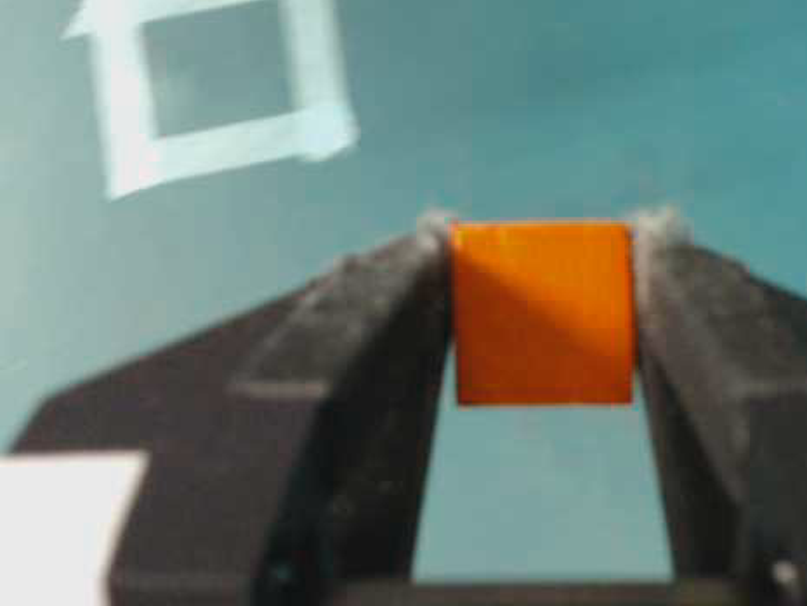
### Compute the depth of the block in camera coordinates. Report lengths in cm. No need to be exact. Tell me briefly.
15 cm.

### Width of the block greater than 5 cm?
no

